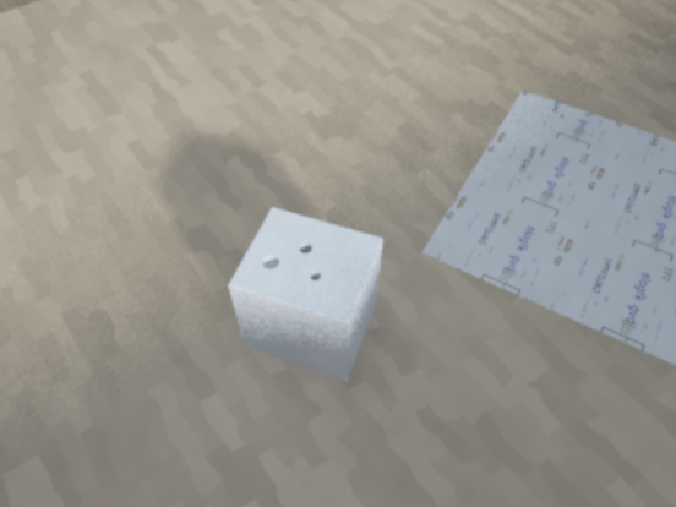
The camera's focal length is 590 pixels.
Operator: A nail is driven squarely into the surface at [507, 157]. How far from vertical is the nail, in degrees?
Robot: 0
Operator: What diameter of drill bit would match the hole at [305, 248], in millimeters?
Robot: 8
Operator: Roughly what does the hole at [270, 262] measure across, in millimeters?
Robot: 10
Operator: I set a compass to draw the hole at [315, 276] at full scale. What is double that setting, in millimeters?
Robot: 6
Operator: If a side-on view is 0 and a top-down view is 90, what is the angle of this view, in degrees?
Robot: 54
